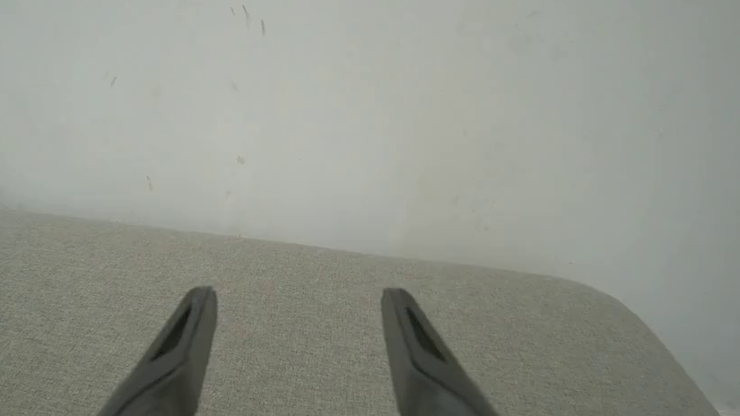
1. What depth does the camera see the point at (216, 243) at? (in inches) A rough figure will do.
17in
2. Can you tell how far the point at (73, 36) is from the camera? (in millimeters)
438mm
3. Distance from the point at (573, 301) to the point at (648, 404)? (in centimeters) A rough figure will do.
13cm
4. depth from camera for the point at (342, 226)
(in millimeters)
557mm
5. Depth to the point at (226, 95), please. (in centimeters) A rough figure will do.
48cm
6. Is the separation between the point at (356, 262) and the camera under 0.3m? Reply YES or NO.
NO
